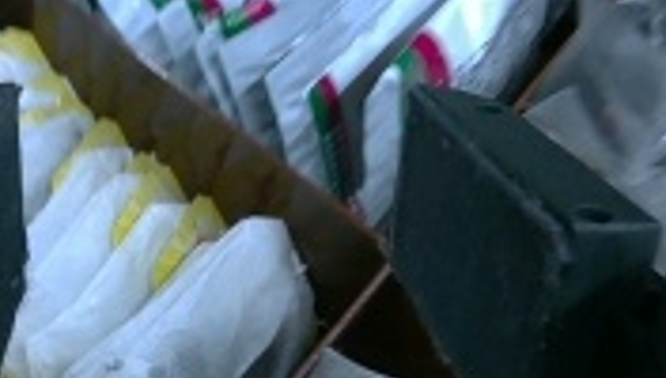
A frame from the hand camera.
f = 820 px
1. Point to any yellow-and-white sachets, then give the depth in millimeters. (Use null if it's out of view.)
(100, 243), 168 mm
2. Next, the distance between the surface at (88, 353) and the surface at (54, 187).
39 mm
